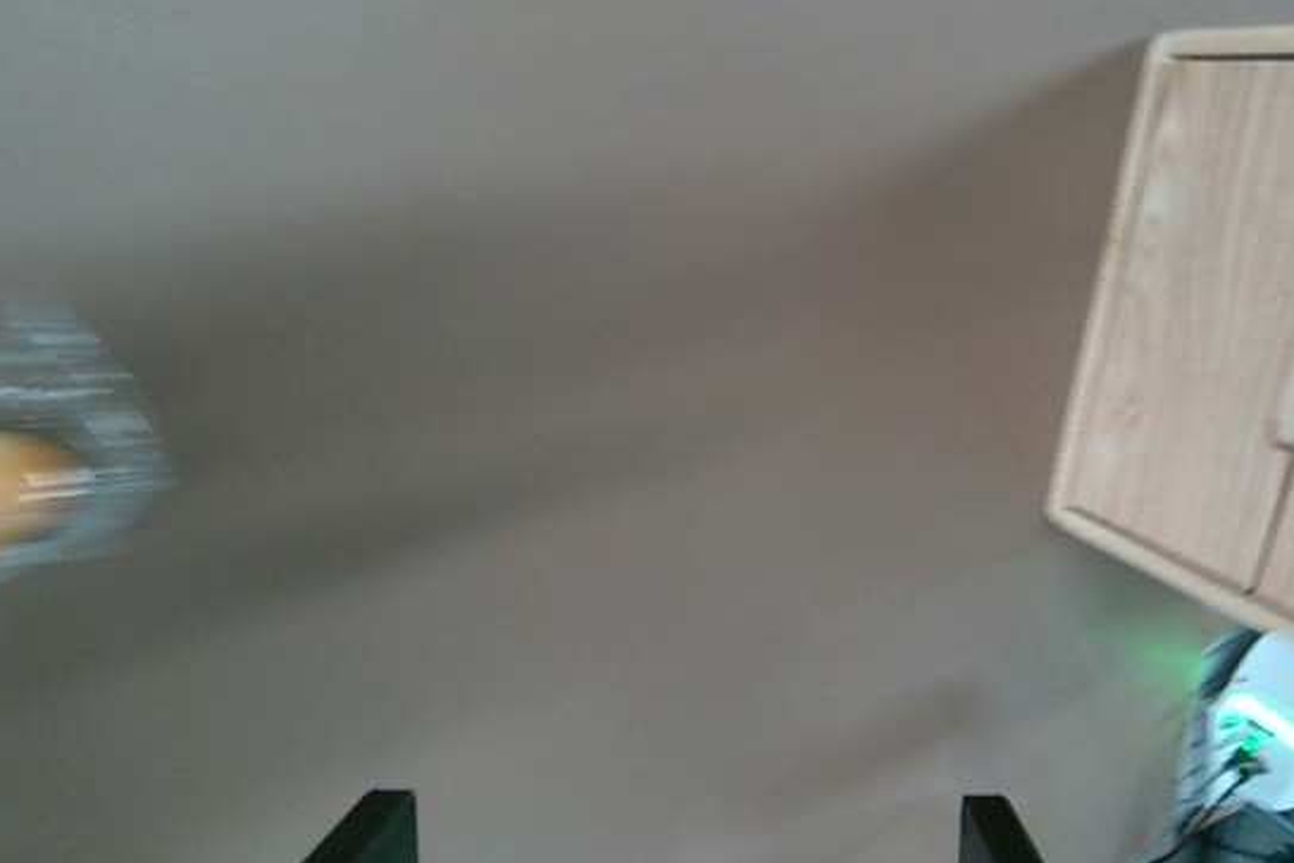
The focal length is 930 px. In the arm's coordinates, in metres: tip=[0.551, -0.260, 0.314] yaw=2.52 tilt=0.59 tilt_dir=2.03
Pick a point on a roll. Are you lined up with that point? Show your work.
Roll: pixel (29, 489)
Where the gripper would land: (360, 335)
Offset right in the image ~ -0.129 m
Offset up in the image ~ -0.035 m
Image right, in the arm's axes = (cos(yaw), sin(yaw)) = (cos(2.52), sin(2.52)) = (-0.813, 0.582)
Image up, in the arm's axes = (-sin(yaw), cos(yaw)) = (-0.582, -0.813)
Move = offset right * image right + offset up * image up = -0.129 * (-0.813, 0.582) + (-0.035) * (-0.582, -0.813) = (0.125, -0.047) m
Target = tip + move = (0.551, -0.260) + (0.125, -0.047) = (0.676, -0.307) m
Length of the move = sqrt(0.125**2 + (-0.047)**2) = 0.134 m
Lined up (within 0.02 m)? 0.134 >= 0.02, so no
